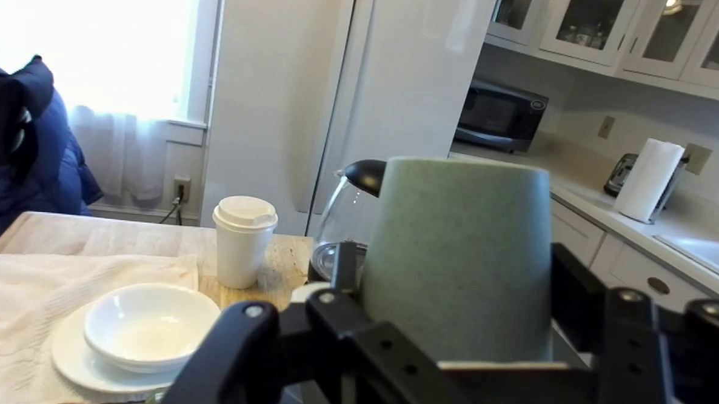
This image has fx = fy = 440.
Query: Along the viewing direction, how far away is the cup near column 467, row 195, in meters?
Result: 0.131m
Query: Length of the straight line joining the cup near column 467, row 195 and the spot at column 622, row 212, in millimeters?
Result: 1870mm
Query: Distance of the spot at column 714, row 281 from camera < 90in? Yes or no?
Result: Yes
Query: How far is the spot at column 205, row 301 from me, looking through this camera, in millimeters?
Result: 543mm
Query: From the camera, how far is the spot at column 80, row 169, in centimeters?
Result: 151.3cm
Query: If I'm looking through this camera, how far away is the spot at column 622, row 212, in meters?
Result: 1.715m
